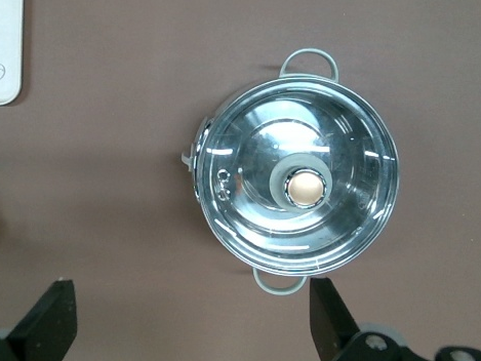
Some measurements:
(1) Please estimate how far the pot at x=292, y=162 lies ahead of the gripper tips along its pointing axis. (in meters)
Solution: 0.273
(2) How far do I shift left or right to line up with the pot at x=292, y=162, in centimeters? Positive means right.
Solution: 9.4
